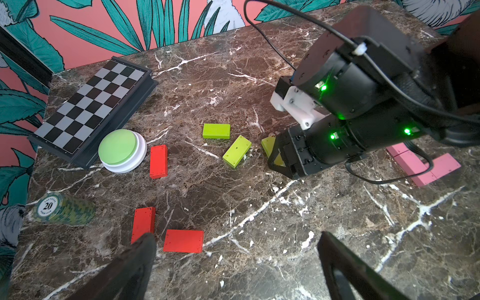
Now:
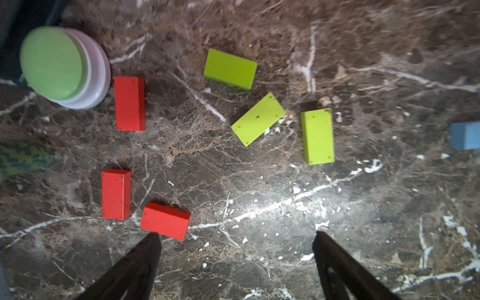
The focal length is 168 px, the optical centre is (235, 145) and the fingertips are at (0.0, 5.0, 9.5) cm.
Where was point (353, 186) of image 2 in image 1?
[310, 176]
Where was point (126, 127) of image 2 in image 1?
[157, 173]
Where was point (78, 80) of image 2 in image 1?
[132, 149]
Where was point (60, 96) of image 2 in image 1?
[119, 160]
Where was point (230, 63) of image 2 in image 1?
[216, 126]
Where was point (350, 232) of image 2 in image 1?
[325, 210]
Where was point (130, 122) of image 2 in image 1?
[159, 169]
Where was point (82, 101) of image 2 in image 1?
[129, 163]
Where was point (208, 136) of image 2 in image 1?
[209, 169]
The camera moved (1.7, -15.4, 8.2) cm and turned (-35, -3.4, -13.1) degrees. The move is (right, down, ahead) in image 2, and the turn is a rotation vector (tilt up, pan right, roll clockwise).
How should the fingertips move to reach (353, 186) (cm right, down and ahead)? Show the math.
In image 1: (310, 176)
Lens distortion: small
Corrected for the turn = (310, 176) rotated by (35, 3.4, 13.1) degrees = (329, 89)
Shift in y = 89 - 186 = -97 px
Pixels from centre = 89 - 145 = -56 px
Depth = (focal length × move down - pixels from centre × move ahead) / shift = (168 × (-15.4) - (-56) × 8.2) / (-97) = (-2587.2 - (-459.2)) / (-97) = -2128 / (-97) = 21.9 cm
Right of the camera ≈ 15.4 cm
Down from the camera ≈ 5.0 cm
Offset = (right, down, depth) - fingertips = (15.4, 5.0, 21.9) - (0.0, 5.0, 9.5) = (15.4, 0.0, 12.4) cm
Would the fingertips close on that exact spot? no
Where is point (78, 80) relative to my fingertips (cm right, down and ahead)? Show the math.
In image 1: (132, 149)
Lens distortion: small, but non-square pixels can throw off triangulation
Estimated depth ≈ 18.5 cm
Right of the camera ≈ -17.3 cm
Down from the camera ≈ -6.7 cm
Offset = (right, down, depth) - fingertips = (-17.3, -6.7, 18.5) - (0.0, 5.0, 9.5) = (-17.3, -11.7, 9.0) cm
Would the fingertips close on that exact spot? no
